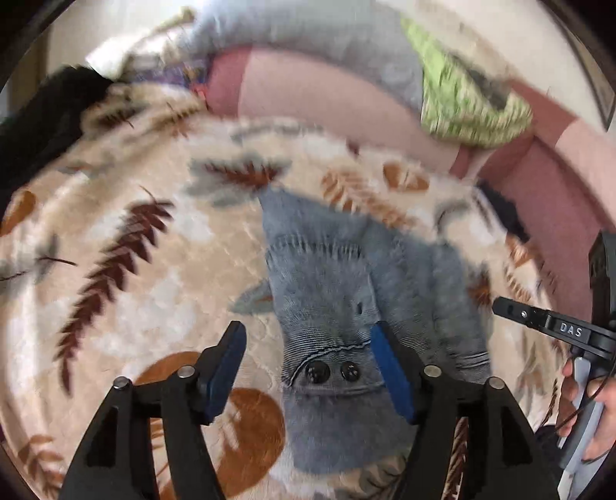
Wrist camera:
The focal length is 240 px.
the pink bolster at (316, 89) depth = 0.43 metres
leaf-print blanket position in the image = (127, 269)
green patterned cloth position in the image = (466, 104)
